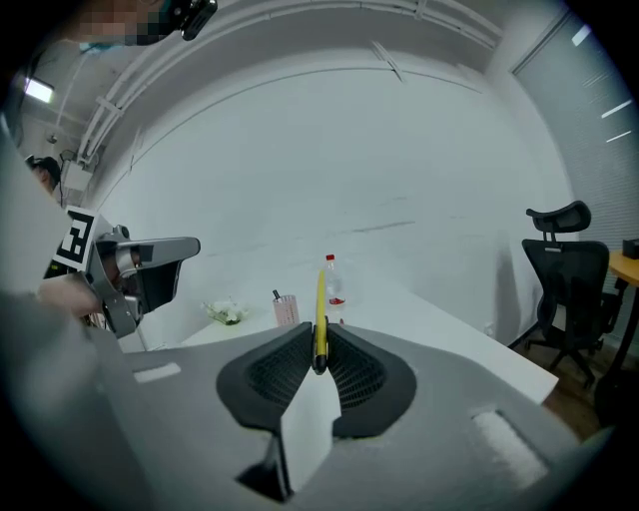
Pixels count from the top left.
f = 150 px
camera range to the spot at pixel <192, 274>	69.7 centimeters.
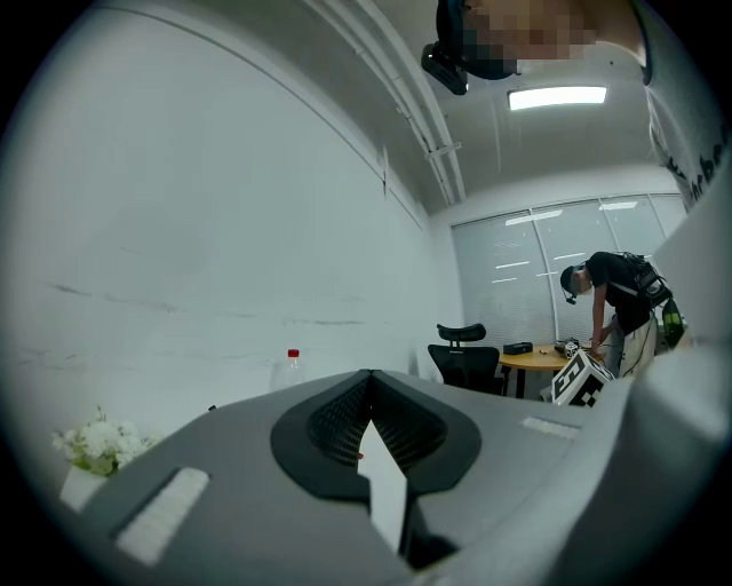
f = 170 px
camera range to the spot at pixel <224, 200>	36.8 centimeters.
